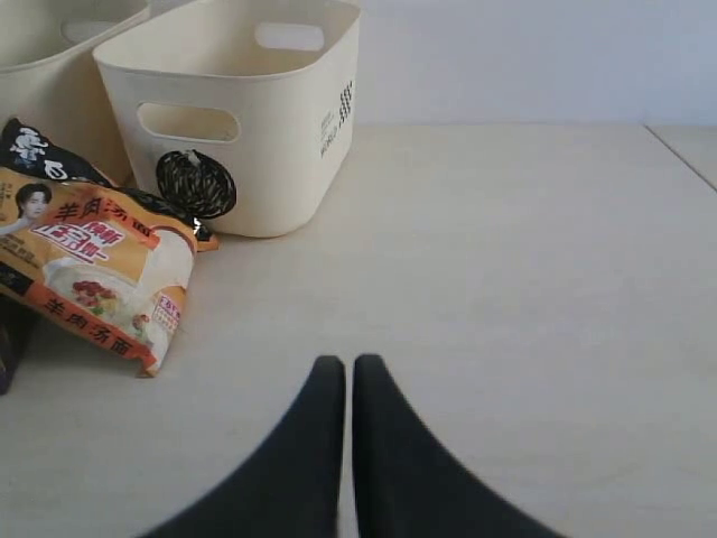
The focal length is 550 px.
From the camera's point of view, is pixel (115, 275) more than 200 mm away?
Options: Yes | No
Yes
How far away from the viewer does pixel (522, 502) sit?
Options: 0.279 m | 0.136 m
0.279 m
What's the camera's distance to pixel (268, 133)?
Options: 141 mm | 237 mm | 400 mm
400 mm
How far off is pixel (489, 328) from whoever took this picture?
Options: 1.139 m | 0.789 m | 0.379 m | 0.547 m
0.379 m
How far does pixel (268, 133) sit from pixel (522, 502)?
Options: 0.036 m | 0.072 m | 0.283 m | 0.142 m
0.283 m
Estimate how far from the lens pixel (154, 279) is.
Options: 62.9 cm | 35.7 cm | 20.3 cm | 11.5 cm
35.7 cm
